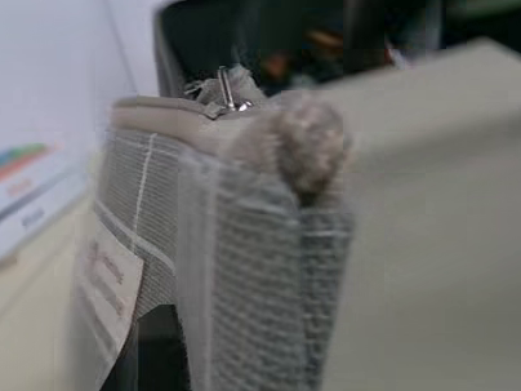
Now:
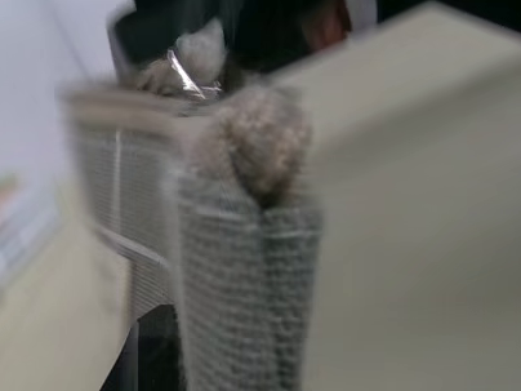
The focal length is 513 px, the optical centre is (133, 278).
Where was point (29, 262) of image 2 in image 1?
[46, 228]
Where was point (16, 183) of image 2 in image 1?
[44, 151]
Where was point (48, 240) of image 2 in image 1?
[68, 210]
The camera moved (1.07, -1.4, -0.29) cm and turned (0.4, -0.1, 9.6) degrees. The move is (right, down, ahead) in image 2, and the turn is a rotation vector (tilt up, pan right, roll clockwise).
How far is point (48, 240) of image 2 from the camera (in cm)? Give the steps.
Match in image 1: (68, 210)
Lens distortion: small
With the camera's turn undone = (68, 210) rotated by (-0.4, 0.1, -9.6) degrees = (59, 225)
Shift in y = 225 - 240 = -15 px
Pixels from centre = 225 - 278 = -53 px
Depth = (focal length * move down - pixels from centre * move ahead) / shift = (513 * (-1.4) - (-53) * (-0.29)) / (-15) = (-718.2 - 15.37) / (-15) = -733.57 / (-15) = 48.9 cm
